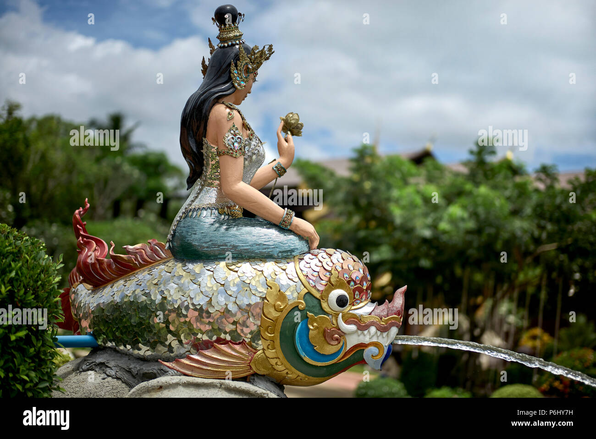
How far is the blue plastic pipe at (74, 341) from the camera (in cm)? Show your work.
Opposite edges: (55, 343), (97, 343)
True size ≈ 29.5 cm
Apparent size = 97 − 55 = 42 px
Focal length ≈ 550 px
Distance = focal length × true size ÷ apparent size = 550 × 29.5 ÷ 42 = 386.3 cm
